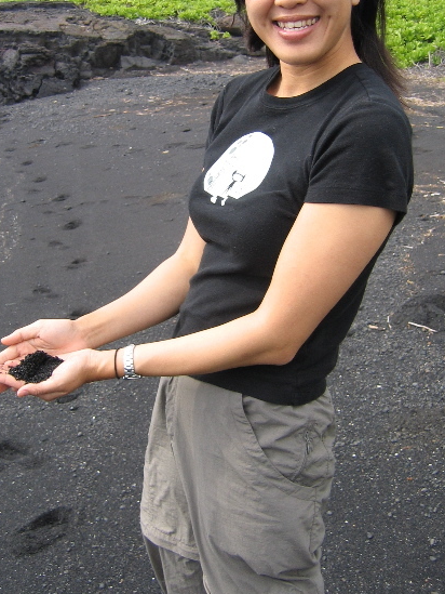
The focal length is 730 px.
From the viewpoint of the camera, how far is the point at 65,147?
341 inches

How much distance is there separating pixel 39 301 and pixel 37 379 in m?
3.09

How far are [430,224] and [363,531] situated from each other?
3.17m

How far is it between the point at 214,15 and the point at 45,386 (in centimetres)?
1468

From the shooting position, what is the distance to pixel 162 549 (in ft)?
5.85

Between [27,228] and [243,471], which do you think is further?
[27,228]

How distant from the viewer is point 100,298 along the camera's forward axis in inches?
187

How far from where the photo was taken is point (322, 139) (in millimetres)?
1394

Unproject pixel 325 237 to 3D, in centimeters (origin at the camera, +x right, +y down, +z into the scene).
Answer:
(19, -11, 136)

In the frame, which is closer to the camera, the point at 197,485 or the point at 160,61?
the point at 197,485

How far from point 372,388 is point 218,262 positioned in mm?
2202

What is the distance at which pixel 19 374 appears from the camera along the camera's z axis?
1827 millimetres

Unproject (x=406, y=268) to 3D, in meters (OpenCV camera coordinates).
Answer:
(1.19, -0.18, 4.81)

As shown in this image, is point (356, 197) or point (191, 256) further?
point (191, 256)

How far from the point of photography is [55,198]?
6947 millimetres

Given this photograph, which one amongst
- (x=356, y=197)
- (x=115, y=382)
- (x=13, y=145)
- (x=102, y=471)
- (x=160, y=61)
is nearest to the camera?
(x=356, y=197)

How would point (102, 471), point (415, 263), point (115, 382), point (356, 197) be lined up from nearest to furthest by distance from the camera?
1. point (356, 197)
2. point (102, 471)
3. point (115, 382)
4. point (415, 263)

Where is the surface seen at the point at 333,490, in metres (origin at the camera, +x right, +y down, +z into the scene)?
(0.44, 0.77, 2.98)

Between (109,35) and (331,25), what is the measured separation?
12.0 metres

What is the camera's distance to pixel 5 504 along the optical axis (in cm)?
297

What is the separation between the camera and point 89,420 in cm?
350

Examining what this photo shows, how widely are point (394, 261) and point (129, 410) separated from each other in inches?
88.5

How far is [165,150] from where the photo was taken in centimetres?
796
